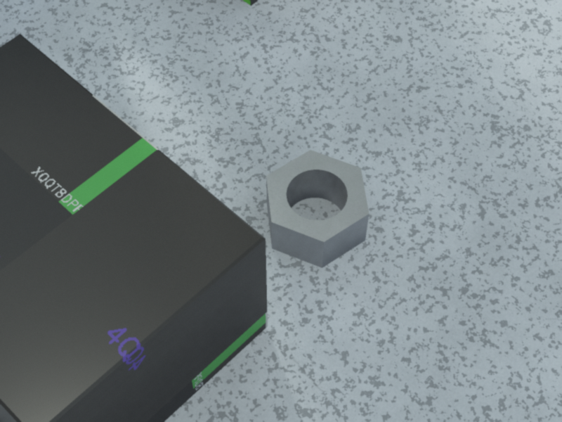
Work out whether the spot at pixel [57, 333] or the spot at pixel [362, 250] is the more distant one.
My answer is the spot at pixel [362, 250].

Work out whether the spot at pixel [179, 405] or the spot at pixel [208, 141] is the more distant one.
My answer is the spot at pixel [208, 141].

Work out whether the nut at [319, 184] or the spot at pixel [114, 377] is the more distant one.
My answer is the nut at [319, 184].

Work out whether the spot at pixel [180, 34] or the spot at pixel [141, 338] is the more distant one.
My answer is the spot at pixel [180, 34].

